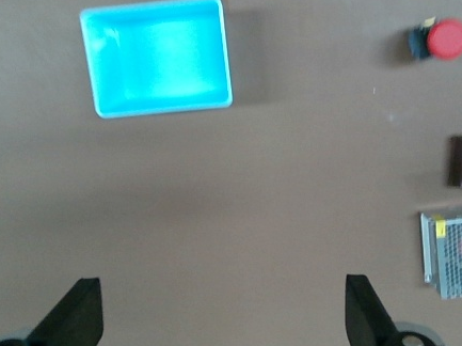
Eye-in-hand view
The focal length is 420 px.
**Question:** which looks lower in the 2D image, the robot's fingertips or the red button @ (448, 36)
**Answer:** The robot's fingertips are lower in the 2D image.

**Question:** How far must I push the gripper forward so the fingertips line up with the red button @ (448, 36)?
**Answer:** Only counting the approach direction, the red button @ (448, 36) is forward of the fingertip plane by 0.249m.

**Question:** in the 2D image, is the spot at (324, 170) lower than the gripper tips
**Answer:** No.

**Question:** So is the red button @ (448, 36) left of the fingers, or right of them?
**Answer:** The red button @ (448, 36) lies to the gripper's right.

